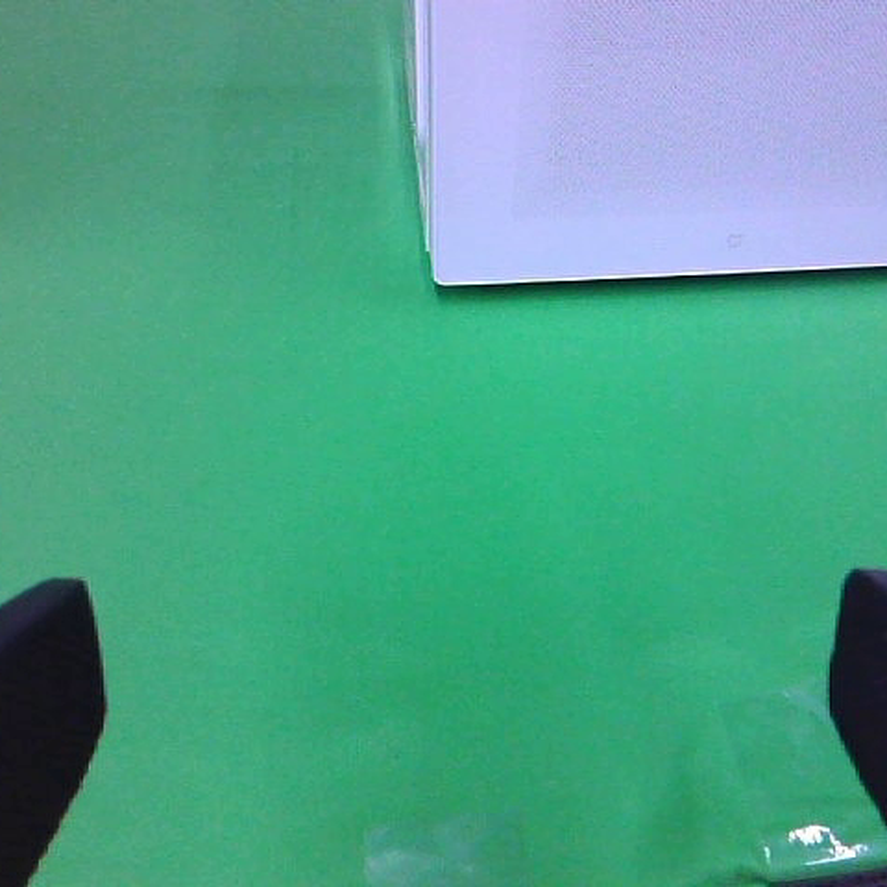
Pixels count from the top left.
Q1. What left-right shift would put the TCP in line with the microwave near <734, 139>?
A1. right: 15.1 cm

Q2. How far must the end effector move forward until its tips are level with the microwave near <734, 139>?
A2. 41.9 cm

